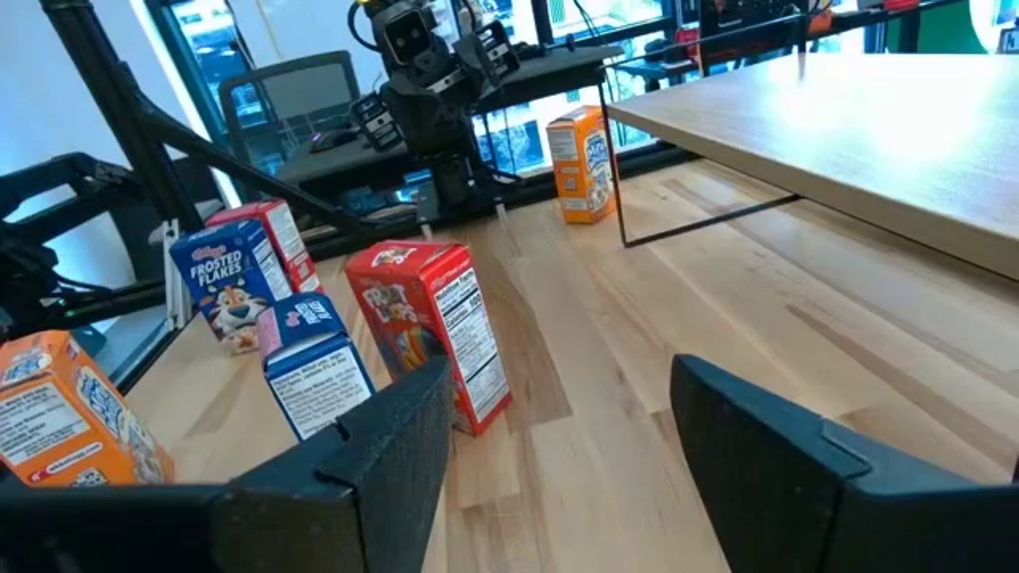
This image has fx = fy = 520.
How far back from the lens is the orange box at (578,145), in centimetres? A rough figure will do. Roughly 58 centimetres
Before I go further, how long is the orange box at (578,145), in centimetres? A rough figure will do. Roughly 13 centimetres
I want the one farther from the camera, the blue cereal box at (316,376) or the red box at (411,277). The red box
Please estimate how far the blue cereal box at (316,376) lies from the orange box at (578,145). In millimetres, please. Roughly 431 millimetres
